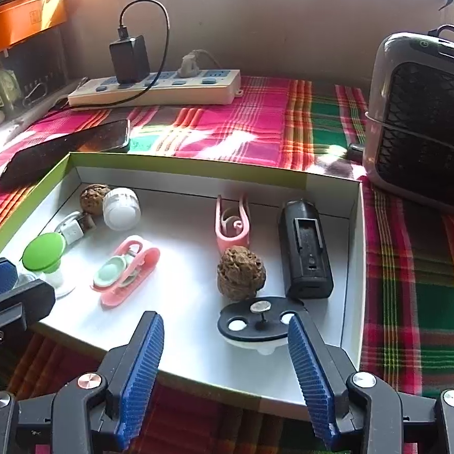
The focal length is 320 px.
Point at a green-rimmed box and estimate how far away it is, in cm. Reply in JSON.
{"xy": [178, 192], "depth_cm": 24.8}
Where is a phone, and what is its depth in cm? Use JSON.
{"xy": [34, 162], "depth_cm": 30.3}
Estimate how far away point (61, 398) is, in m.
0.065
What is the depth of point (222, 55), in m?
0.472
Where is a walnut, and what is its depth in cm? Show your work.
Position in the image: (241, 271)
Endpoints: (241, 246), (241, 300)
Size in the image = 300 - 246 = 54 px
Real size ≈ 2.9 cm
Depth = focal length · real size / size in the image = 320 · 2.9 / 54 = 17.2 cm
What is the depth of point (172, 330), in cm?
17.2
